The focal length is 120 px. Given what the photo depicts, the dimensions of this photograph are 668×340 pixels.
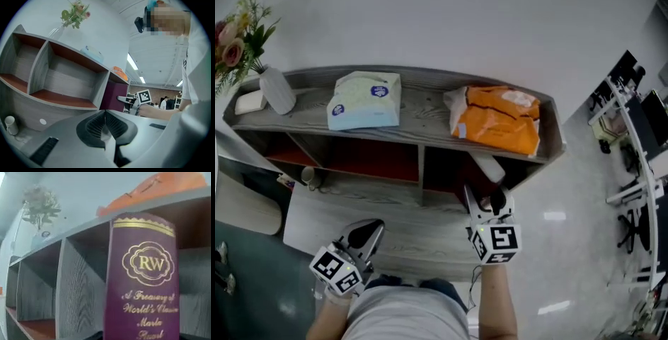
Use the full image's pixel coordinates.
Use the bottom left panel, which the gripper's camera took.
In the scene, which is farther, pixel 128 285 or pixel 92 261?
pixel 92 261

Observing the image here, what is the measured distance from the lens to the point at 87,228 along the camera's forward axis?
17.5cm

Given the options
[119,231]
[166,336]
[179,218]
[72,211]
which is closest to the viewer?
[166,336]

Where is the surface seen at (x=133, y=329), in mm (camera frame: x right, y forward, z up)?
(15, 62, -42)

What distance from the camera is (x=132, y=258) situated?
0.08 metres

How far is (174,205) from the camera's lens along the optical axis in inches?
4.03

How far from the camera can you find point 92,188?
1.554ft

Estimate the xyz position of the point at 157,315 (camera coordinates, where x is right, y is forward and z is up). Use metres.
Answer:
(0.030, 0.064, -0.036)

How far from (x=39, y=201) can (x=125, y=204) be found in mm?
425

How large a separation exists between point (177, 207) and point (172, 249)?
0.05 m

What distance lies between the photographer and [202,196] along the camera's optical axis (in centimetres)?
8.1

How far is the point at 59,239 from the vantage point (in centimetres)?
22.6

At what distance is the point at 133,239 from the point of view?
0.272 feet

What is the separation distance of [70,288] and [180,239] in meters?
0.19

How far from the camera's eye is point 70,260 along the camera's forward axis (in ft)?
0.69

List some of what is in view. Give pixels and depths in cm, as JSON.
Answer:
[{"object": "purple book", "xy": [140, 293], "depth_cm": 6.8}]

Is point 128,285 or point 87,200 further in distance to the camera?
point 87,200

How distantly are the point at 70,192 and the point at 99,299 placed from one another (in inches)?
22.52
